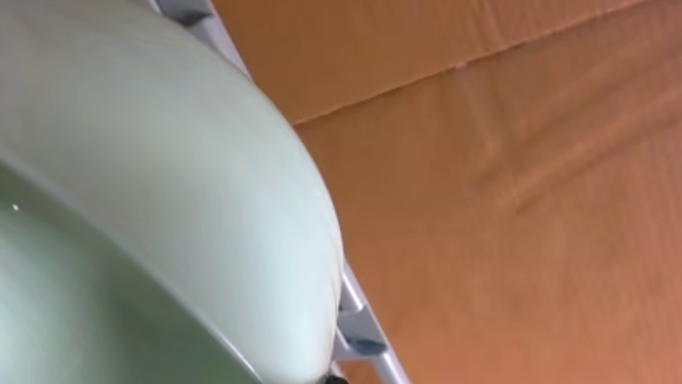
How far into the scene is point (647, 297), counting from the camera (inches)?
About 14.6 inches from the camera.

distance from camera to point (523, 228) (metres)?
Its depth is about 0.381 metres.

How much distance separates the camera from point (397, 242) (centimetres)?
About 42.8 centimetres from the camera.

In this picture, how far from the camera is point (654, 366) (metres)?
Roughly 0.395 metres.

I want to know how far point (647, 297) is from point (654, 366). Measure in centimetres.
Looks like 6.1 centimetres.

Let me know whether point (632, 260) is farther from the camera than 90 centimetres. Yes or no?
No.

